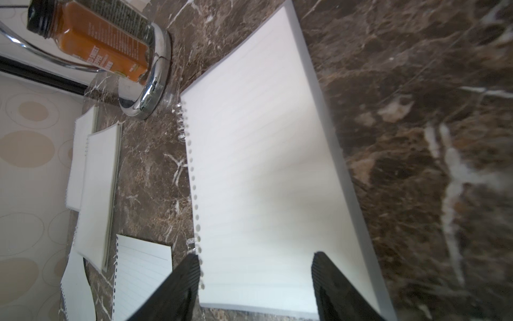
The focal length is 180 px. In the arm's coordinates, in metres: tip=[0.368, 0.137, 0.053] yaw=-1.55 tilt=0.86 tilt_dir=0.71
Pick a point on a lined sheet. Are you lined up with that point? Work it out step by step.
Lined sheet: pixel (271, 213)
Spot straight below the gripper: (291, 244)
Error right in the picture ≈ -0.016 m
Error up in the picture ≈ 0.019 m
Picture right, in the arm's axes = (cos(yaw), sin(yaw)) = (cos(-1.55), sin(-1.55)) = (0.021, -1.000)
Picture up, in the arm's axes = (-sin(yaw), cos(yaw)) = (1.000, 0.021)
Move = error right * picture right + error up * picture up = -0.016 * (0.021, -1.000) + 0.019 * (1.000, 0.021) = (0.019, 0.016) m
Target = tip + move = (0.368, 0.137) + (0.019, 0.016) = (0.387, 0.153) m
Length of the move = sqrt(0.019^2 + 0.016^2) = 0.025 m
Lined up (within 0.02 m)? 0.025 >= 0.02, so no
